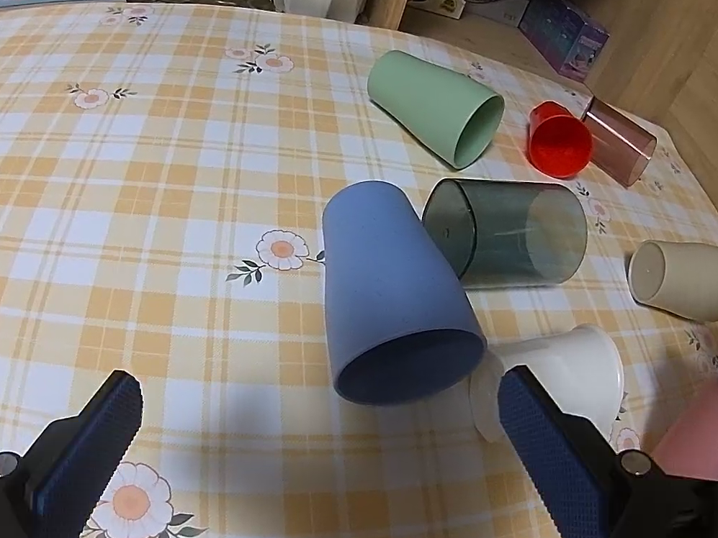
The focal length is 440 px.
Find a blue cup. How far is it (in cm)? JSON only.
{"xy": [398, 316], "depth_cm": 17.4}
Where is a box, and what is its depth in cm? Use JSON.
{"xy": [570, 40], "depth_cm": 62.4}
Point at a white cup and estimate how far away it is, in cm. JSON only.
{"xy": [578, 365], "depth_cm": 18.5}
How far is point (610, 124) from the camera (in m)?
0.399
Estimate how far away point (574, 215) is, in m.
0.248
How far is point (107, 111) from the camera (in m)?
0.322
